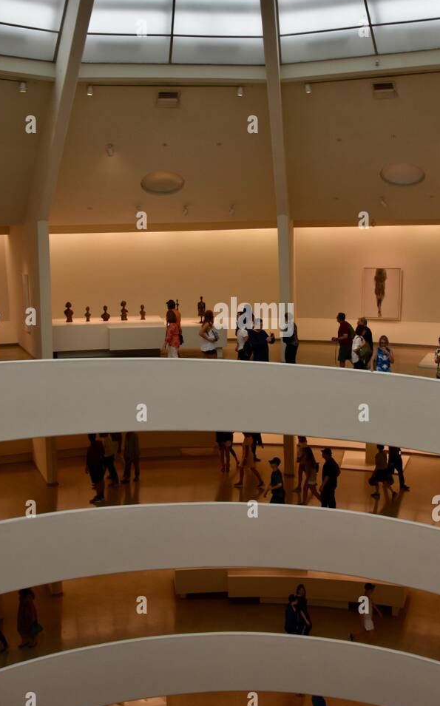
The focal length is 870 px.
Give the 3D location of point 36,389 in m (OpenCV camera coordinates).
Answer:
(-4.28, 0.85, 20.45)

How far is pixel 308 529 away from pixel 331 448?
6.50 m

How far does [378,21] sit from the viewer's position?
2011cm

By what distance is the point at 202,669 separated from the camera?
22201 mm

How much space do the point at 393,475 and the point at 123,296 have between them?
34.6 feet

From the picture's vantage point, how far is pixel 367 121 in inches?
874

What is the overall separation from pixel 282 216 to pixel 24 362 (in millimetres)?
8617

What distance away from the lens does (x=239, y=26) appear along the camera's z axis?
20.9m

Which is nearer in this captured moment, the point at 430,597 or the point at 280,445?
the point at 430,597

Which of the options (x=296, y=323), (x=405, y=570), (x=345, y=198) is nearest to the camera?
(x=405, y=570)

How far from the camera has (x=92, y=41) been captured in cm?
2094

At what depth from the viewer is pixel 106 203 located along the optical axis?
25.1 metres

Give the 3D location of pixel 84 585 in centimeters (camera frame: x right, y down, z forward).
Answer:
(-390, 673, 2524)

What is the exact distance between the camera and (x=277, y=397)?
20.8m

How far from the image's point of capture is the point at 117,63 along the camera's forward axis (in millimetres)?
21323

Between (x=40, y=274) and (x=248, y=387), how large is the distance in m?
6.98

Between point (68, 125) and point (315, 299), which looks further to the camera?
point (315, 299)

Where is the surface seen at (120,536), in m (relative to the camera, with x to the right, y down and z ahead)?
(-2.46, 4.53, 21.52)

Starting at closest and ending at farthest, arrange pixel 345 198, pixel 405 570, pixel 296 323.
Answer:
pixel 405 570, pixel 345 198, pixel 296 323

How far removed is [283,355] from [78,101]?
8516 mm

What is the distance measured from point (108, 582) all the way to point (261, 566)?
5724mm

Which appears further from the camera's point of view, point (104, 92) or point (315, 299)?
point (315, 299)

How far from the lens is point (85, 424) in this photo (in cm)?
2085
